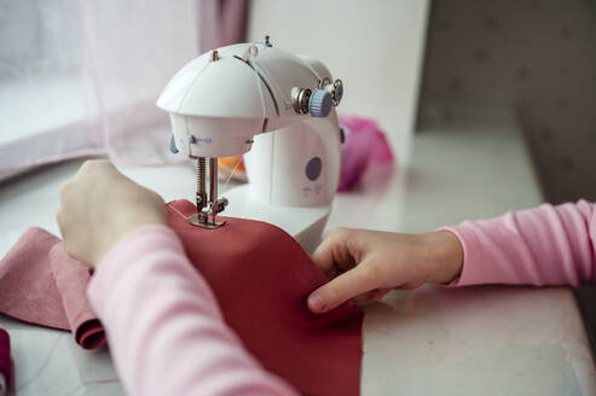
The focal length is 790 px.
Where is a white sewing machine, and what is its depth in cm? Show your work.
Pixel: (242, 121)
Edges: (210, 51), (319, 237)
Span in the image = √((319 − 210)² + (237 − 51)²) = 216 px
Real span ≈ 15.8 cm
Depth = focal length × real span ÷ span in the image = 790 × 15.8 ÷ 216 = 57.8 cm
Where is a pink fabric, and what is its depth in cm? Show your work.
Pixel: (360, 149)
Edges: (348, 188), (369, 118)
Span in the image = √((369 − 348)² + (188 − 118)²) = 73 px
Real span ≈ 8.1 cm
Depth = focal length × real span ÷ span in the image = 790 × 8.1 ÷ 73 = 87.7 cm
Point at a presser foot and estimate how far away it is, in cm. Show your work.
Pixel: (206, 221)
Edges: (187, 219), (224, 223)
Span in the image = √((224 − 187)² + (223 − 219)²) = 37 px
Real span ≈ 2.6 cm
Depth = focal length × real span ÷ span in the image = 790 × 2.6 ÷ 37 = 55.5 cm
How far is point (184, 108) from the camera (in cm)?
53.8
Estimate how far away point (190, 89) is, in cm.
54.0
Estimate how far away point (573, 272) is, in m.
0.641
